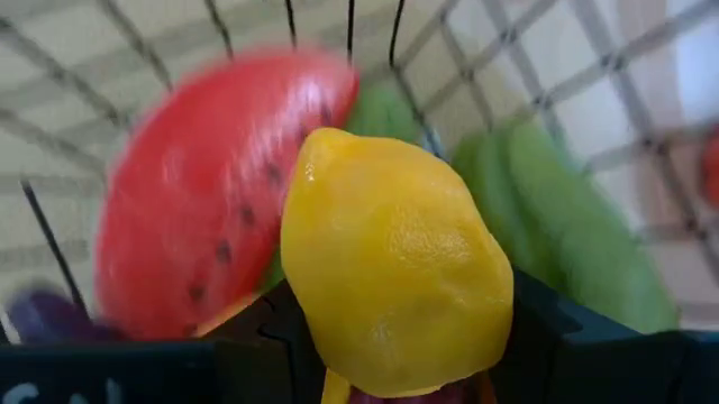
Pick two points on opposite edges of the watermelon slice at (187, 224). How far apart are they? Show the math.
Physical span ≈ 11.3 cm
Edge pixels: (130, 334), (280, 48)
Span in the image = √((280 - 130)² + (334 - 48)²) = 323 px
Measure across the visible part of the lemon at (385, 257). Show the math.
Physical span ≈ 4.2 cm
Edge pixels: (290, 286), (485, 227)
Span in the image = √((485 - 290)² + (286 - 227)²) = 204 px
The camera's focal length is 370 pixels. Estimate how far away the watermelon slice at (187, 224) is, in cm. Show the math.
Distance = focal length × physical span / span in the image = 370 × 11.3 / 323 = 12.9 cm
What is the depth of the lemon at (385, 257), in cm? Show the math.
Distance = focal length × physical span / span in the image = 370 × 4.2 / 204 = 7.6 cm
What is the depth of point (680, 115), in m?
0.222
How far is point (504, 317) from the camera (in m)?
0.074
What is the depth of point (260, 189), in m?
0.130
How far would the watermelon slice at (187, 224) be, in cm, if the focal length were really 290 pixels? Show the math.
Distance = focal length × physical span / span in the image = 290 × 11.3 / 323 = 10.1 cm
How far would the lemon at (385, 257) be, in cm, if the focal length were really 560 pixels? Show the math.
Distance = focal length × physical span / span in the image = 560 × 4.2 / 204 = 11.5 cm
